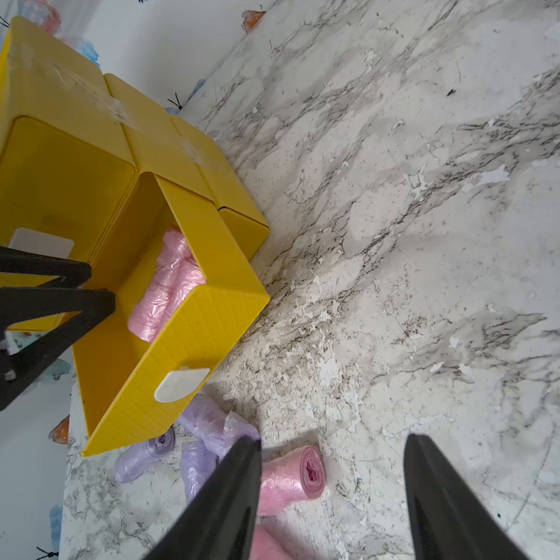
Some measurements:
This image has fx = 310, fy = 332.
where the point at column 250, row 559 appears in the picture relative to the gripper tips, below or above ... below
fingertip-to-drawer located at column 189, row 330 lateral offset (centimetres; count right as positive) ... -9.6
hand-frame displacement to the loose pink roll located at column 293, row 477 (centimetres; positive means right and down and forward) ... -2.6, 16.2, 9.8
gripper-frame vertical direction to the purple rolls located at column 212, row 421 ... down
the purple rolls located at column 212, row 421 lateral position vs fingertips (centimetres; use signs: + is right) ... -11.9
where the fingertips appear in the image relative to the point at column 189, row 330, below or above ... below
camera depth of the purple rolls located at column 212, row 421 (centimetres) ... 32.9
